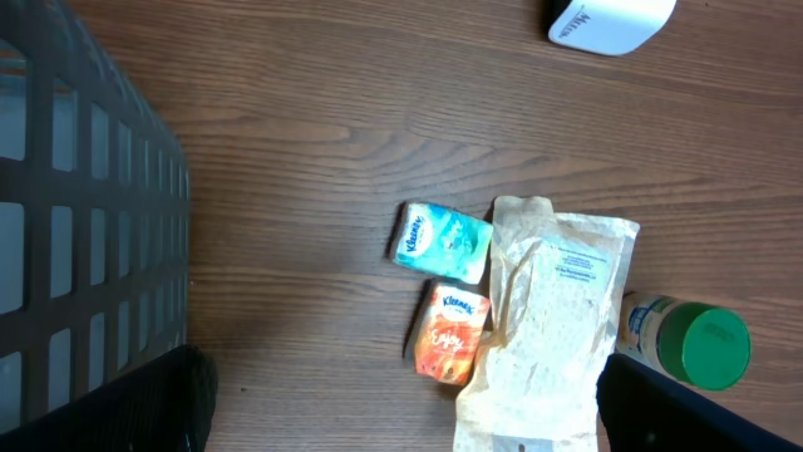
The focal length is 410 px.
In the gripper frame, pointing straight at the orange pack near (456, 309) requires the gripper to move down.
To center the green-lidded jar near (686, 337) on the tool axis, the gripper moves 9 in to the right and 6 in down.
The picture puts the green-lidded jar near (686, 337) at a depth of 12 in.
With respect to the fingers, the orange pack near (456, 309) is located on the right.
